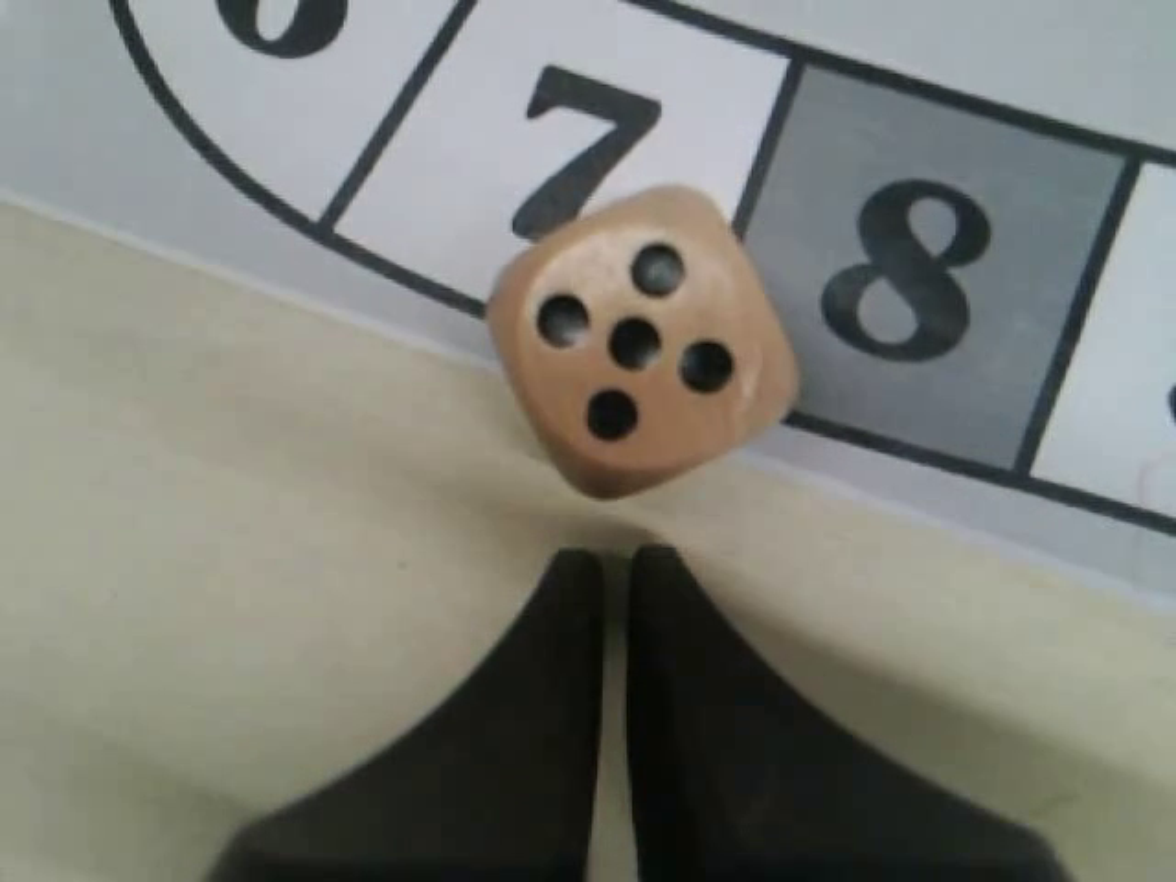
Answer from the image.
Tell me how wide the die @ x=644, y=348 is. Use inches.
1.1 in
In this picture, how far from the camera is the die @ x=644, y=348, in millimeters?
99 mm
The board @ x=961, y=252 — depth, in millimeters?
121 mm
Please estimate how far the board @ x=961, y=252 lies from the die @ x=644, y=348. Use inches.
2.0 in
